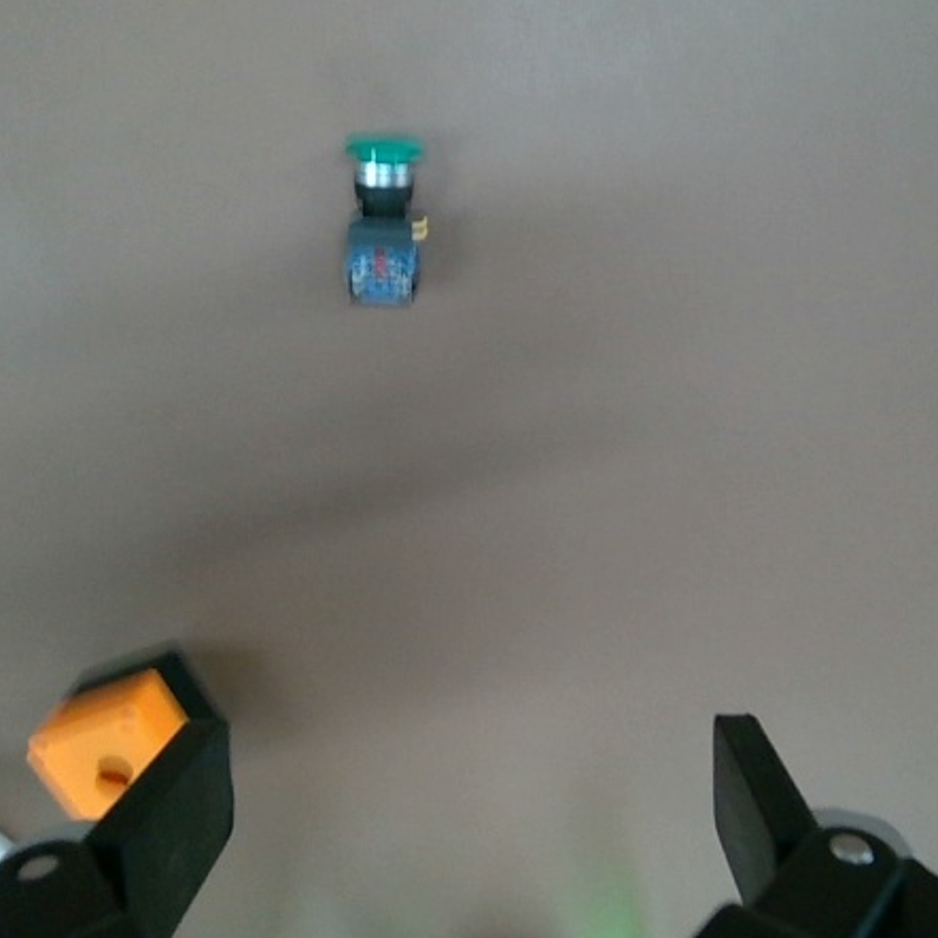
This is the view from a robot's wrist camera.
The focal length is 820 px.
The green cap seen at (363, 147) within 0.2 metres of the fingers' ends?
No.
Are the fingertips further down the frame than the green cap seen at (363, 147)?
Yes.
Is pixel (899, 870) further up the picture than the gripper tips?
No.
